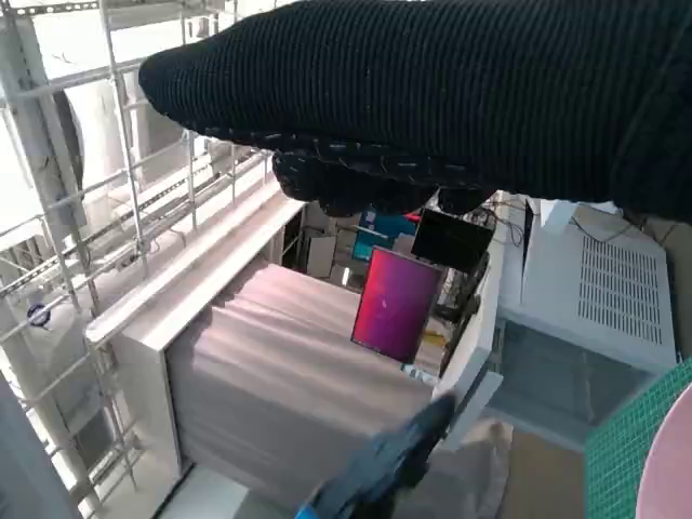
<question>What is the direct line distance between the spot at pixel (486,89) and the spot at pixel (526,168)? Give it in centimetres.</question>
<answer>About 1.4 cm apart.</answer>
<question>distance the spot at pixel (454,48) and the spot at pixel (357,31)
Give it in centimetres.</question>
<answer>Roughly 1.6 cm in a straight line.</answer>
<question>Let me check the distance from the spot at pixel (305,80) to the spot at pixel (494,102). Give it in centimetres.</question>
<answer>About 3.1 cm apart.</answer>
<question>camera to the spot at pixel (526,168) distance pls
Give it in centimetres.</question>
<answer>Maybe 6.7 cm.</answer>
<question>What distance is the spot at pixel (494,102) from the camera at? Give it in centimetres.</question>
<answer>About 6.5 cm from the camera.</answer>
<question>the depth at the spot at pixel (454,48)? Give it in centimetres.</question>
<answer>The spot at pixel (454,48) sits about 6.6 cm away.</answer>
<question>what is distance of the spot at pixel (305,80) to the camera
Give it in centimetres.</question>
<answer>It's roughly 7.3 cm from the lens.</answer>
